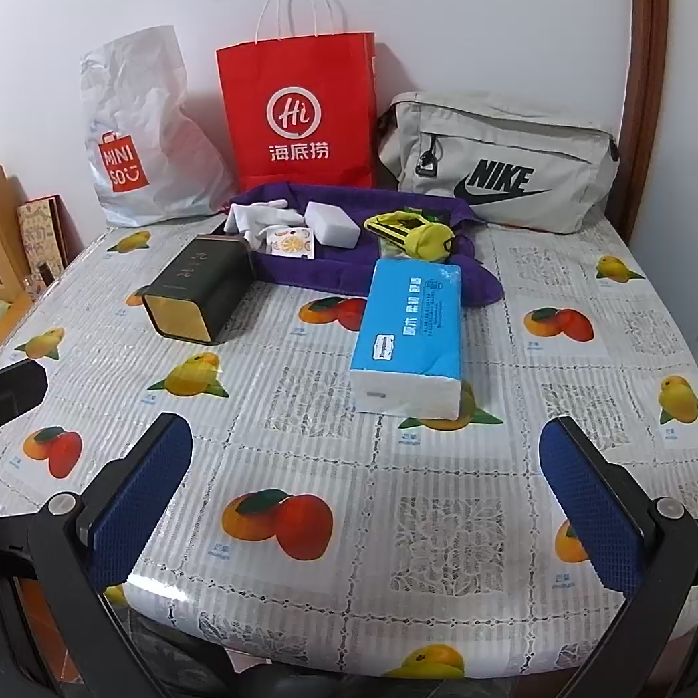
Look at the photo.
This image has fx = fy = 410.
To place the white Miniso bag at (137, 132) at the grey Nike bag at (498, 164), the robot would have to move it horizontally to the right in the image.
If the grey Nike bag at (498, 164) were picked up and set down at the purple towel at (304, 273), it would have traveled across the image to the left.
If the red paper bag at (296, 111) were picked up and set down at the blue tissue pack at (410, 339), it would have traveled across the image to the right.
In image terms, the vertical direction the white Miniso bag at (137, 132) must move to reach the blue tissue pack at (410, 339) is down.
